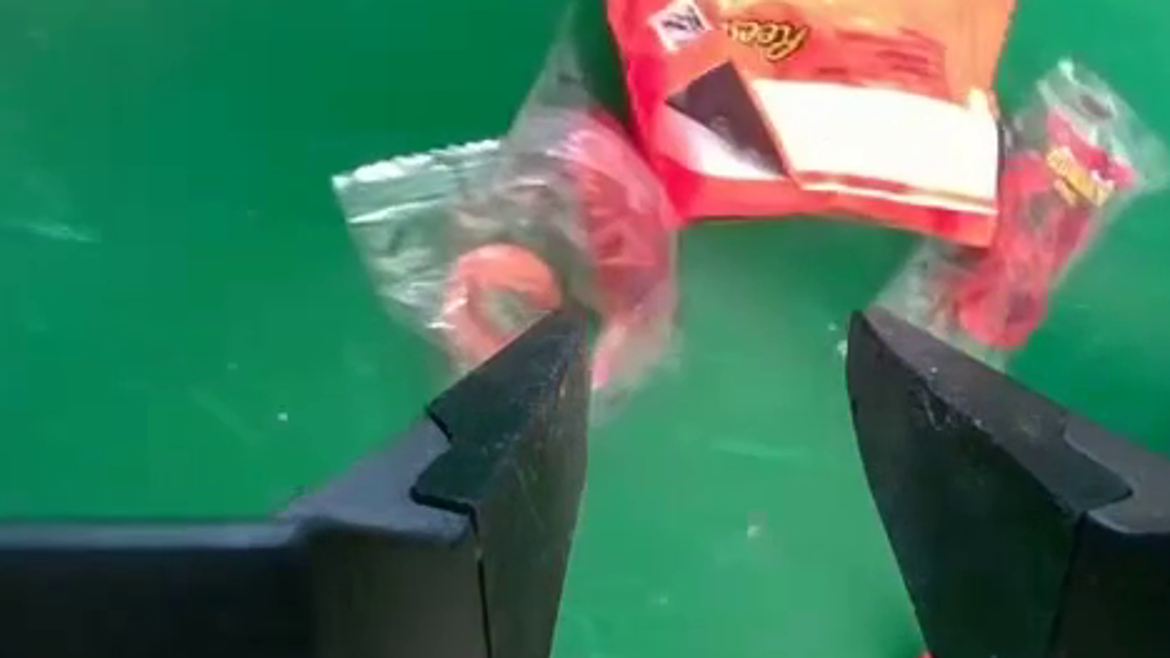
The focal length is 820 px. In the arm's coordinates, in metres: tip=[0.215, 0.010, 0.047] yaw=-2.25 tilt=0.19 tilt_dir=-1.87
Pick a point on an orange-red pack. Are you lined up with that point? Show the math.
Orange-red pack: pixel (831, 96)
Spot straight below the gripper: (678, 247)
Offset right in the picture ≈ 0.026 m
Offset up in the picture ≈ 0.028 m
Picture right, in the arm's axes = (cos(yaw), sin(yaw)) = (cos(-2.25), sin(-2.25)) = (-0.628, -0.778)
Picture up, in the arm's axes = (-sin(yaw), cos(yaw)) = (0.778, -0.628)
Move = offset right × picture right + offset up × picture up = 0.026 × (-0.628, -0.778) + 0.028 × (0.778, -0.628) = (0.005, -0.038) m
Goal = tip + move = (0.215, 0.010) + (0.005, -0.038) = (0.220, -0.028) m
Distance to move = √(0.005² + (-0.038)²) = 0.038 m
Lined up (within 0.02 m)? 0.038 ≥ 0.02, so no
